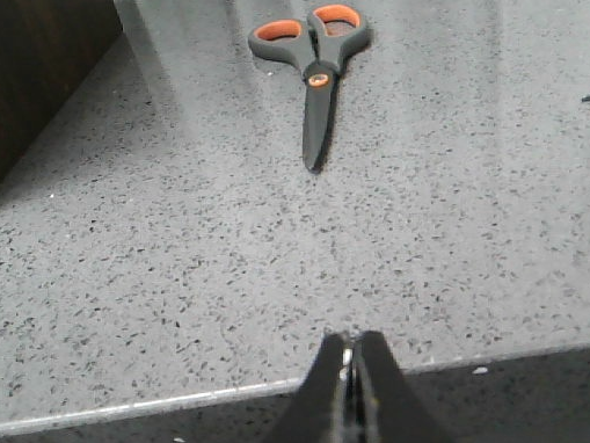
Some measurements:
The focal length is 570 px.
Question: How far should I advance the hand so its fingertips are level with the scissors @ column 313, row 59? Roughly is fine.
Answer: about 25 cm

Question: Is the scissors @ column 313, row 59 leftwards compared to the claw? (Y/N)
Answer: Y

